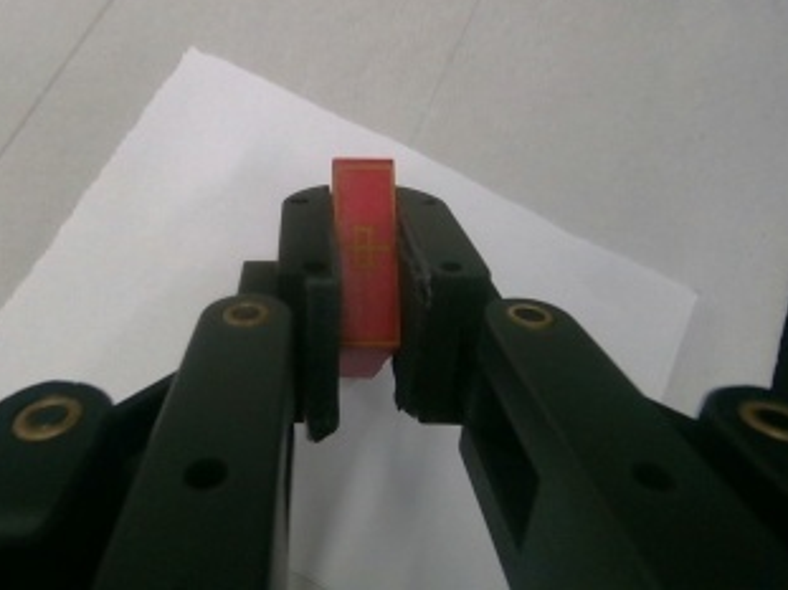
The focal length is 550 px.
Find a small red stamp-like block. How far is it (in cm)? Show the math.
Pixel: (366, 213)
Opposite edges: (362, 159), (372, 377)
Size in the image = √((372 - 362)² + (377 - 159)²) = 218 px
Physical size ≈ 4.3 cm
Distance = focal length × physical size / size in the image = 550 × 4.3 / 218 = 10.8 cm
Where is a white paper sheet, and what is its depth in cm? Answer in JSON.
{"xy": [231, 143], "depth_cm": 14.2}
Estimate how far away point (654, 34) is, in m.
0.16
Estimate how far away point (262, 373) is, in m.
0.07
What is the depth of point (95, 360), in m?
0.12
